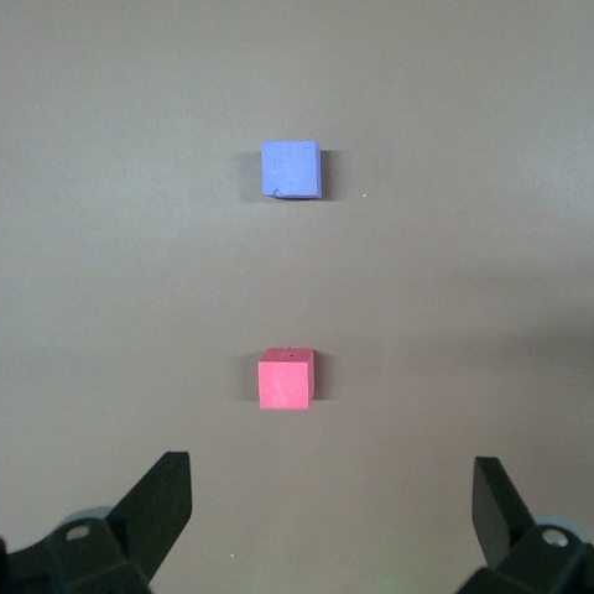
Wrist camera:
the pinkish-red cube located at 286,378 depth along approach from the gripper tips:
40.5 cm.
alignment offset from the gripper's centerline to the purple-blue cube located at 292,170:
Left by 6.8 cm and up by 17.6 cm.
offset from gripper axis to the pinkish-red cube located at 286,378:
Left by 8.1 cm and down by 6.4 cm.
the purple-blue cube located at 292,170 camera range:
53.2 cm.
